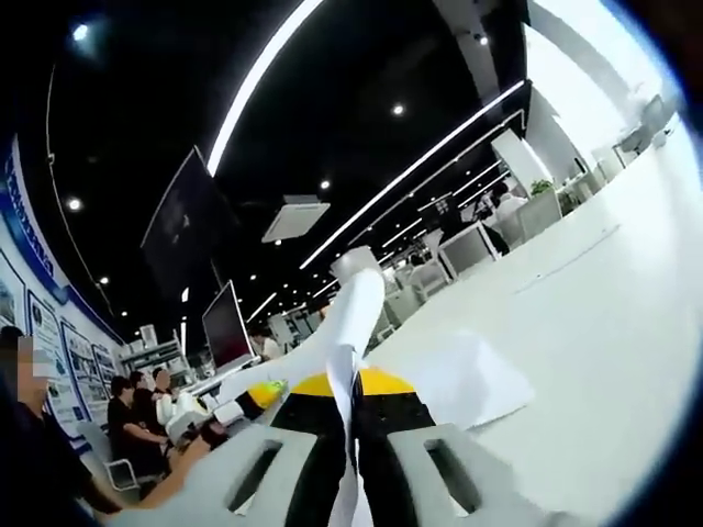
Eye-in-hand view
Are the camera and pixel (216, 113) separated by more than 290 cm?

No.

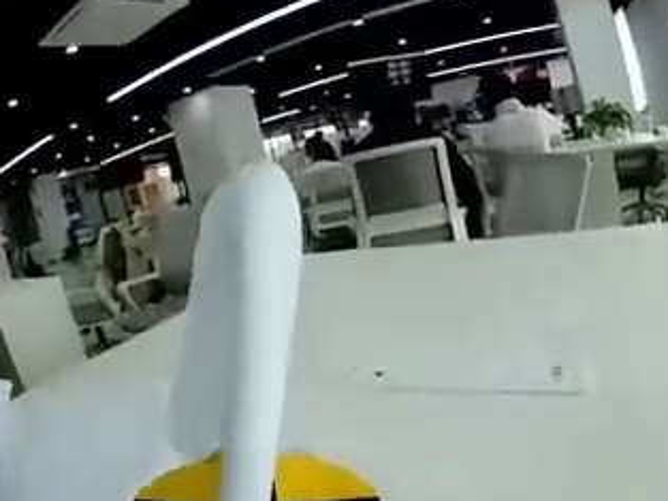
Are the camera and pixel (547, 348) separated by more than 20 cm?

Yes.

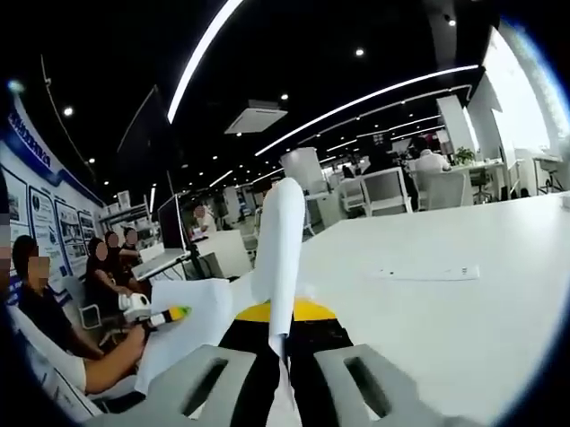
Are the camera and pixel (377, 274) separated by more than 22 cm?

Yes.

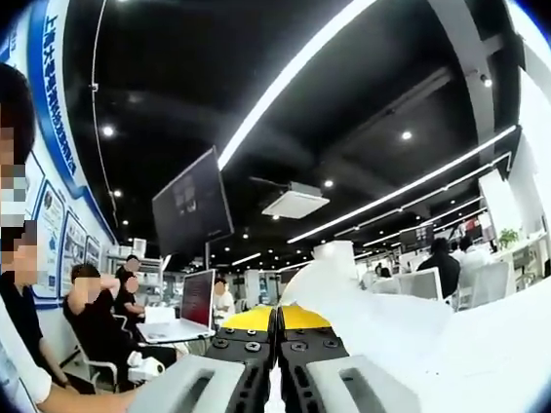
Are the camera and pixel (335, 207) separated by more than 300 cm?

Yes.

